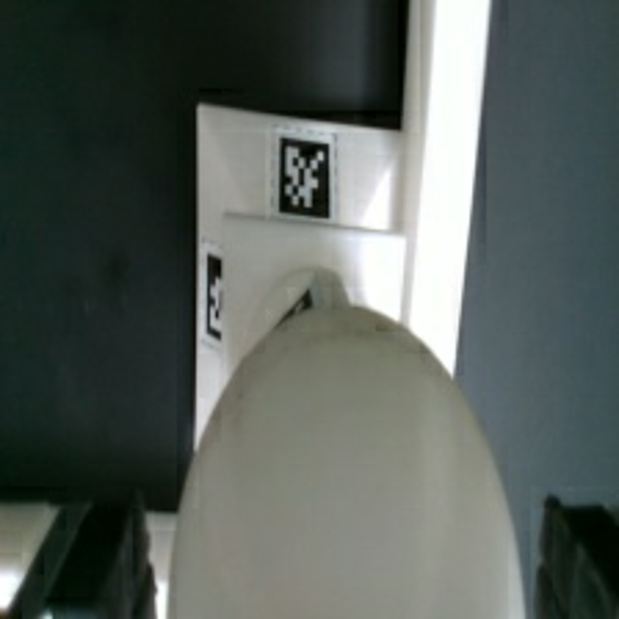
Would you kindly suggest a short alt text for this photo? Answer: A rounded pale object in front of a white structure with black-and-white square markers.
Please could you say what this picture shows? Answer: It shows a close view of a smooth, pale, dome-shaped object between dark gripper parts, with a white marked structure and dark surfaces beyond it.
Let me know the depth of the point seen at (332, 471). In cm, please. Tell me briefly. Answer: About 6.4 cm from the camera.
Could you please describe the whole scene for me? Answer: A large, smooth, rounded pale object fills the lower middle of the view, with dark gripper parts at the lower left and right edges. Behind it is a white structure carrying black-and-white square markers, next to a bright white vertical strip. The surroundings are dark on the left and blue-grey on the right.
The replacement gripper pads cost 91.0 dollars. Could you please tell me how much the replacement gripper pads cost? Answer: 91.0 dollars
